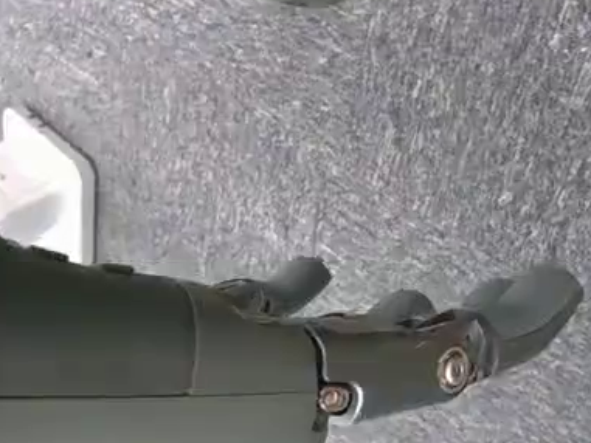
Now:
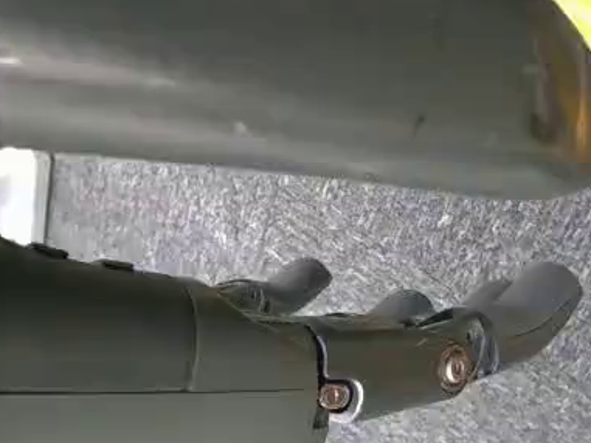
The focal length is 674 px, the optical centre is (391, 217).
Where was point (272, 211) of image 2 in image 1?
[321, 205]
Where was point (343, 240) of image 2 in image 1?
[399, 228]
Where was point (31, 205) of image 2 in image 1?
[79, 222]
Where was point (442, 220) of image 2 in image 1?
[503, 197]
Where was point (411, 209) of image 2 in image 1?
[469, 189]
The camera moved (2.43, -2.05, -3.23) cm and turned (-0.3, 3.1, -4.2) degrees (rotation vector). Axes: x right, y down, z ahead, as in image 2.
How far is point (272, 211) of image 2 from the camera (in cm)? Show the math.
Match in image 1: (321, 205)
Lens distortion: small
With the camera's turn undone = (321, 205) rotated by (0.3, -3.1, 4.2) degrees = (285, 195)
Parallax in y = 195 − 211 = -16 px
Pixels from centre = 195 − 217 = -22 px
Depth = (focal length × move down − pixels from centre × move ahead) ÷ parallax = (674 × (-2.05) − (-22) × (-3.23)) ÷ (-16) = (-1381.7 − 71.06) ÷ (-16) = -1452.76 ÷ (-16) = 90.8 cm
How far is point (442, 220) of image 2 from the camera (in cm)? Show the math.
Match in image 1: (503, 197)
Lens distortion: small
With the camera's turn undone = (503, 197) rotated by (0.3, -3.1, 4.2) degrees = (467, 200)
Parallax in x = 467 − 442 = 25 px
Pixels from centre = 467 − 391 = 76 px
Depth = (focal length × move right − pixels from centre × move ahead) ÷ parallax = (674 × 2.43 − 76 × (-3.23)) ÷ 25 = (1637.82 − (-245.48)) ÷ 25 = 1883.3 ÷ 25 = 75.3 cm
